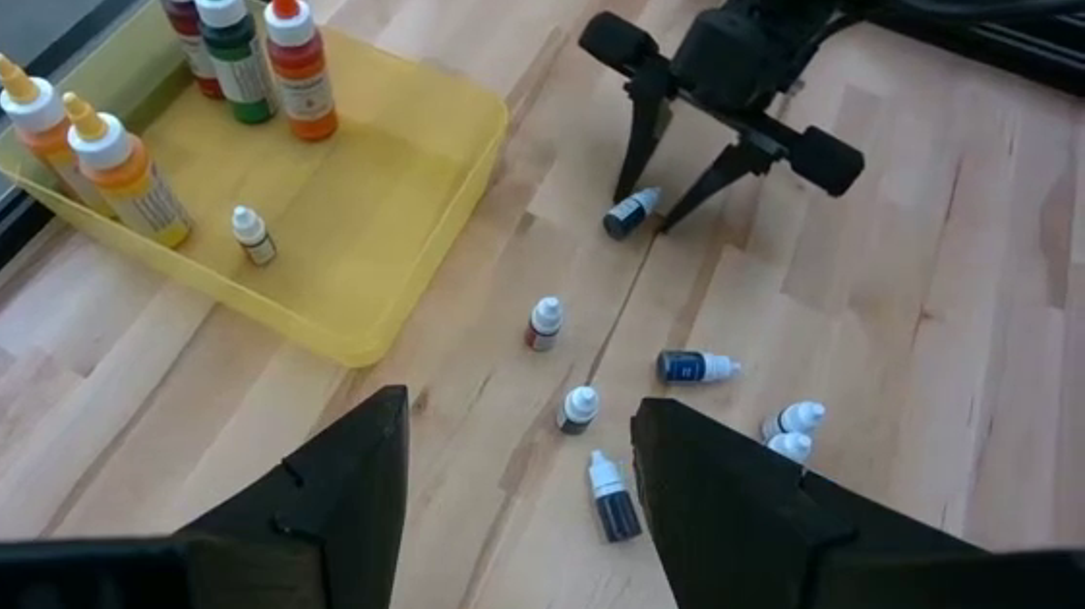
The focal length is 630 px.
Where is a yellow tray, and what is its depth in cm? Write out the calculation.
Location: (364, 198)
Opposite edges: (87, 60), (450, 246)
Span in pixels = √((450 − 87)² + (246 − 60)²) = 408 px
Actual span ≈ 26.3 cm
Distance = focal length × actual span ÷ span in pixels = 630 × 26.3 ÷ 408 = 40.6 cm
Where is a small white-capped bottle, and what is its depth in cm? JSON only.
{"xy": [799, 418], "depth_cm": 33.6}
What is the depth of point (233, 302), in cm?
37.4
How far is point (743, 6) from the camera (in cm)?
33.7
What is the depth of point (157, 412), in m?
0.358
